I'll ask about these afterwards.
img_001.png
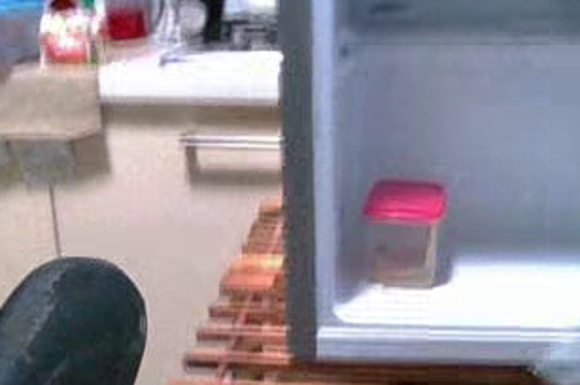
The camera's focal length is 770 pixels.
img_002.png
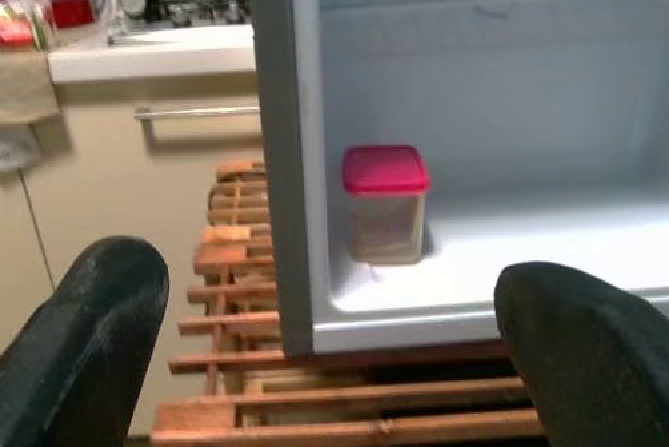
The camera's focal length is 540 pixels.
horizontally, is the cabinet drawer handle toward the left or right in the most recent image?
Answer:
Left.
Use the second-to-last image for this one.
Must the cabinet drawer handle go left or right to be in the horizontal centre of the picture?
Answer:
Right.
